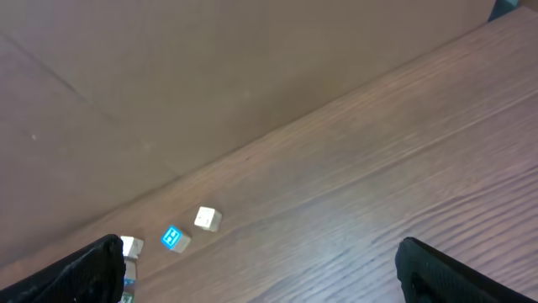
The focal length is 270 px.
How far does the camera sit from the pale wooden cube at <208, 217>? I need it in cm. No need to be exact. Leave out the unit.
45

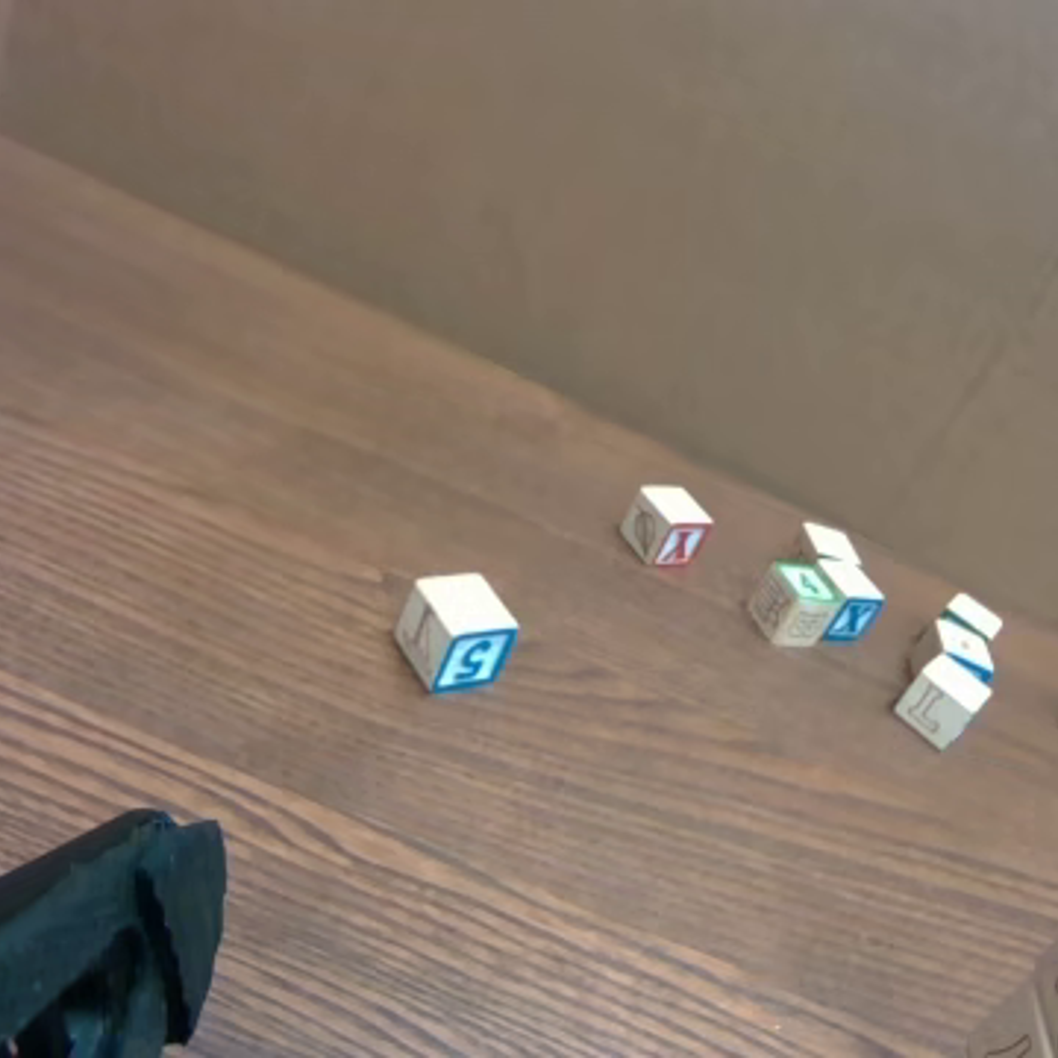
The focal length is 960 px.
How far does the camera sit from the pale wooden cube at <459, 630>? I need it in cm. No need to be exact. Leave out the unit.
34

